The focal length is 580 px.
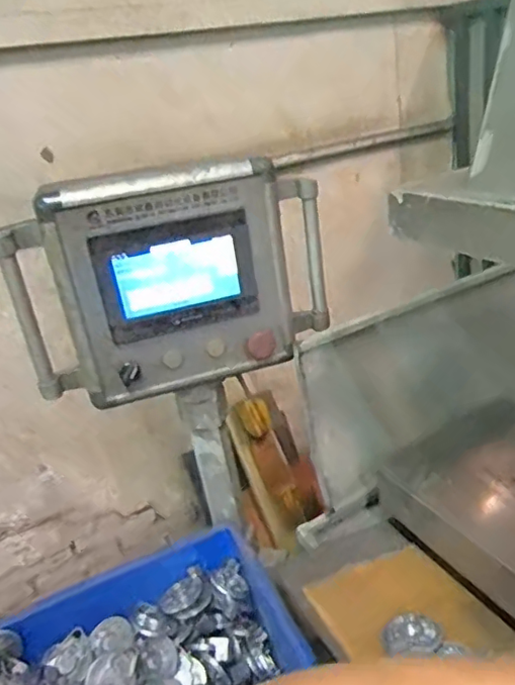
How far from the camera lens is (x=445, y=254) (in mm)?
1727

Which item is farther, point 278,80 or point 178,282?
point 278,80

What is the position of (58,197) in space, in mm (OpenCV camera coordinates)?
(-229, -168, 678)

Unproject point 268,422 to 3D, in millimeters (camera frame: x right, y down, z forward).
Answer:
(33, 228, 1650)

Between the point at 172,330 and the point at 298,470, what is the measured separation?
3.284 ft

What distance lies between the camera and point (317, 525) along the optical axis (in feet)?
2.691

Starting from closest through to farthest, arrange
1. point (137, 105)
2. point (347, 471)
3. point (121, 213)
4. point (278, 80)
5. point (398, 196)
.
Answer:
point (398, 196) → point (121, 213) → point (347, 471) → point (137, 105) → point (278, 80)

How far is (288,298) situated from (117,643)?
0.534 metres

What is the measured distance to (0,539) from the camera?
157.3cm

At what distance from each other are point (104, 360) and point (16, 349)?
718 mm

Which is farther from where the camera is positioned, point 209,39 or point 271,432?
point 271,432

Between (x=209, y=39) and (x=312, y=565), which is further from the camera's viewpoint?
(x=209, y=39)

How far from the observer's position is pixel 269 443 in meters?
1.658

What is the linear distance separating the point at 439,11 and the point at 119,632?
5.865 feet

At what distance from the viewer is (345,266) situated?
176.3 centimetres

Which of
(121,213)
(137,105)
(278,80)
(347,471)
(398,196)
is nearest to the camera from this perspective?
(398,196)

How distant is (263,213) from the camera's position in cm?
75.8

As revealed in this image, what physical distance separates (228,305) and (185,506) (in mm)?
1149

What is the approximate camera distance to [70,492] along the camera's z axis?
5.316 ft

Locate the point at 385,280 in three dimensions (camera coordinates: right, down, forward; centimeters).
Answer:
(40.1, -19.5, 177.3)

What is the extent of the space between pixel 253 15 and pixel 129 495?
1.357 m

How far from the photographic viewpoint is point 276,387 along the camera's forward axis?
1799mm

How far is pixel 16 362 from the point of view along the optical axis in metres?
1.391
